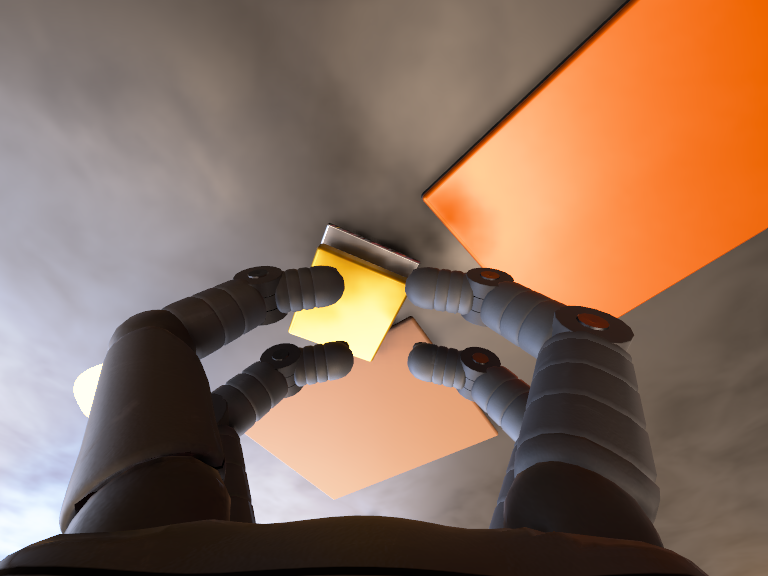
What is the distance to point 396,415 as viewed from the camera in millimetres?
194

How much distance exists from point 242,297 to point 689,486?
1.219 feet

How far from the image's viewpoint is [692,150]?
0.380 feet

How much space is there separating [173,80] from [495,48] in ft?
0.412

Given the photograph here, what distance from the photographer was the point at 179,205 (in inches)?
5.32

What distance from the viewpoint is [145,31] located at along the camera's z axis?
4.19 inches

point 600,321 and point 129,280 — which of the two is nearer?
point 600,321

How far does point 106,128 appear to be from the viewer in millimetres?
121

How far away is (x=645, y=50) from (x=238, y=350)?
0.753 feet

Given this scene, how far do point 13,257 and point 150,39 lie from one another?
134 millimetres

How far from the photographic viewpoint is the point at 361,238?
0.139 m

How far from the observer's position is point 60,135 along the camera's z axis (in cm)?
12.2

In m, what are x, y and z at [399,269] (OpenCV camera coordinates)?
(0.008, -0.009, 0.146)

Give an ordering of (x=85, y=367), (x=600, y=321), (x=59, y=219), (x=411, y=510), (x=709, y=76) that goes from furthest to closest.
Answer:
(x=411, y=510), (x=85, y=367), (x=59, y=219), (x=709, y=76), (x=600, y=321)

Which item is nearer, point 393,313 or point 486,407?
point 486,407

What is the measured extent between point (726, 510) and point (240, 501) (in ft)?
1.360

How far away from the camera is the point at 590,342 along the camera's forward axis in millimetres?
66

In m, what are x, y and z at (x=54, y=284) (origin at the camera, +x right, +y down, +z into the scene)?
(-0.176, -0.002, 0.154)

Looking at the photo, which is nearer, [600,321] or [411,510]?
[600,321]

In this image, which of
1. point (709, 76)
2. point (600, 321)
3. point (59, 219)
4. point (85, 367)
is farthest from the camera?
point (85, 367)

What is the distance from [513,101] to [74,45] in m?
0.170

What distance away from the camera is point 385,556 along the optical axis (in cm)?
2.8

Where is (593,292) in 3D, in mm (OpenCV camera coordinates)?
(106, 2, 145)
